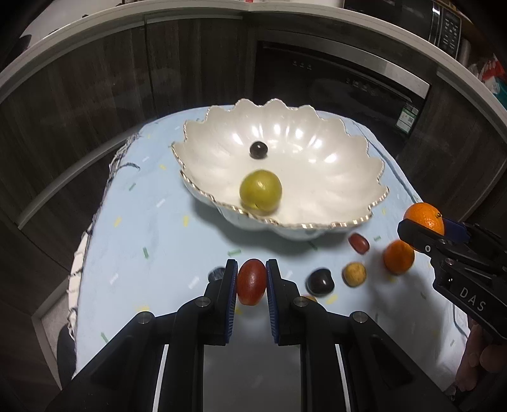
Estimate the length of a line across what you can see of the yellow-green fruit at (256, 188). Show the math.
Actual span ≈ 4.5 cm
Opposite edges: (241, 183), (280, 198)
Span in the image = √((280 − 241)² + (198 − 183)²) = 42 px
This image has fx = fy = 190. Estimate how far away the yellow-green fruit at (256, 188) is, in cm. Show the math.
Distance from the camera = focal length × actual span ÷ span in the image = 190 × 4.5 ÷ 42 = 20.4 cm
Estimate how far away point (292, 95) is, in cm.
57.3
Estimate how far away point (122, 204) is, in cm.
23.0
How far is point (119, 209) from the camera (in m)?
0.224
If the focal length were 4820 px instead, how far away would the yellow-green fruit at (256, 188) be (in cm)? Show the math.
Distance from the camera = focal length × actual span ÷ span in the image = 4820 × 4.5 ÷ 42 = 516.4 cm
